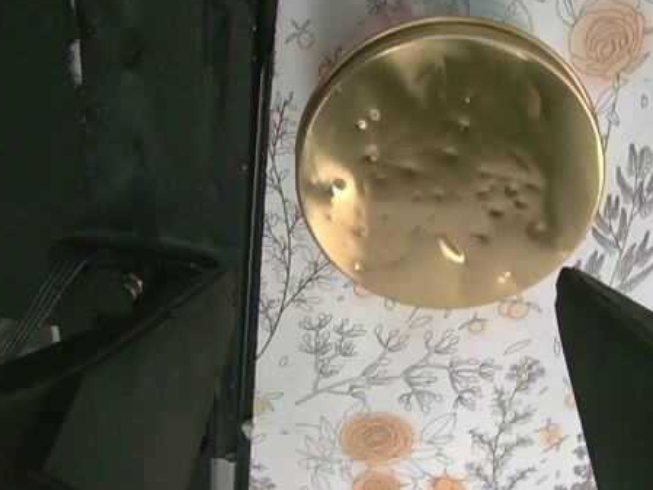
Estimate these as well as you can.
Please say whether the round dented gold lid lies to the right of the robot's hand.
yes
Ignoring left-right and up-down, how far ahead of the fingers along the tool axis is the round dented gold lid in millimeters?
23
